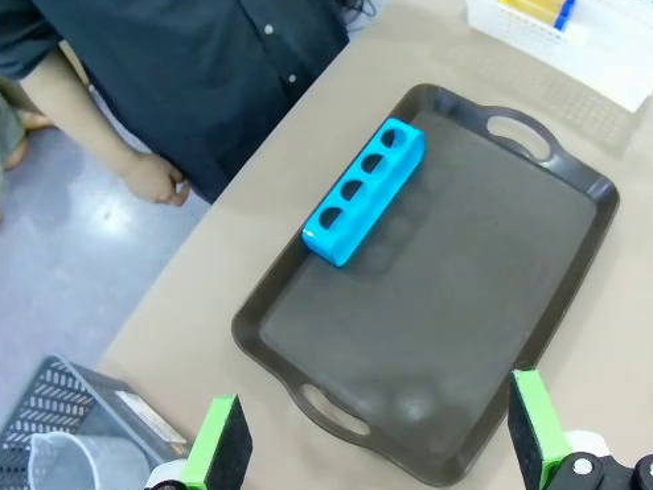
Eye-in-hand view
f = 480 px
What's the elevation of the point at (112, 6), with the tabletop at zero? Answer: about 214 millimetres
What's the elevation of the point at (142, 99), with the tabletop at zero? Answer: about 58 millimetres
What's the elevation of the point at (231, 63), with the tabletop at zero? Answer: about 54 millimetres
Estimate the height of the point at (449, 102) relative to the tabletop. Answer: about 16 millimetres
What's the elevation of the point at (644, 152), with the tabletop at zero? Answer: about 0 millimetres
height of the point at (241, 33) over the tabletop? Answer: about 85 millimetres
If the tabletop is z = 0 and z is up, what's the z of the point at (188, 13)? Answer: about 155 millimetres
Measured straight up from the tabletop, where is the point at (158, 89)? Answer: about 67 millimetres
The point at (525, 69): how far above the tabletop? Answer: about 0 millimetres
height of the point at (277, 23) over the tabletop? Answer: about 64 millimetres
